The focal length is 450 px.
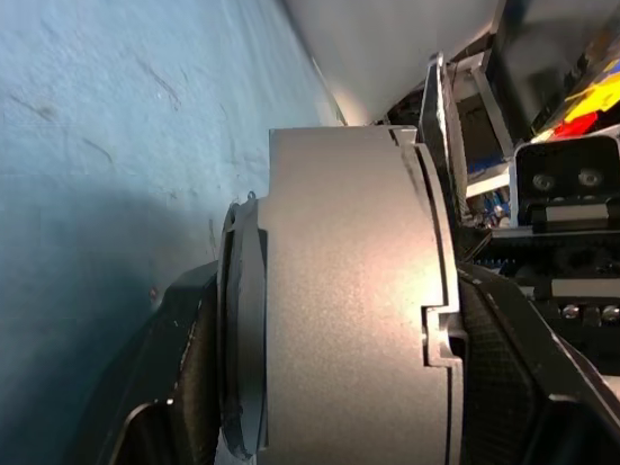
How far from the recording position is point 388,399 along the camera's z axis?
0.070 meters

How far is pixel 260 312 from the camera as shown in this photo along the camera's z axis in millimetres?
76

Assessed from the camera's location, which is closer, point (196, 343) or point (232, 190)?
point (196, 343)

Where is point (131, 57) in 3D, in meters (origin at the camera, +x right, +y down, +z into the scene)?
(-0.062, -0.060, 0.150)

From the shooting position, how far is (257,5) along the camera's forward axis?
43.2 centimetres

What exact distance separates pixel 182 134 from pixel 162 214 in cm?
4.8

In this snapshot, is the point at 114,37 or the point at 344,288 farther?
the point at 114,37

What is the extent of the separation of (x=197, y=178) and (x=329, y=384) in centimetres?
12.4

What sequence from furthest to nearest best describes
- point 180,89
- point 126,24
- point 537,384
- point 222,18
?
point 222,18, point 180,89, point 126,24, point 537,384

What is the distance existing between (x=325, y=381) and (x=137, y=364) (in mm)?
29

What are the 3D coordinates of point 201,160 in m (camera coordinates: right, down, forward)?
(-0.045, -0.030, 0.185)

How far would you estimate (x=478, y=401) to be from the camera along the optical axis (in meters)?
0.077

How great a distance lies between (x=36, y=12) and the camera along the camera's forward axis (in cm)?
10.9

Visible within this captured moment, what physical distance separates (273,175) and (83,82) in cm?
7.3

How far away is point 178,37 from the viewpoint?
7.92 inches

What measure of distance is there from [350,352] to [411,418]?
0.014m

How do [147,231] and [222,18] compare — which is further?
[222,18]

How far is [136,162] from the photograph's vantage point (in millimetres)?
133

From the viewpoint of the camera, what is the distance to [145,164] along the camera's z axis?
0.138 metres

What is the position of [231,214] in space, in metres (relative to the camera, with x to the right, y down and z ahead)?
(-0.017, -0.004, 0.096)

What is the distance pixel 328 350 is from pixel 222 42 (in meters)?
0.246

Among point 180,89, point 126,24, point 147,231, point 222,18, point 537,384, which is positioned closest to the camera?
point 537,384

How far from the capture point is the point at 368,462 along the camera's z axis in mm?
70
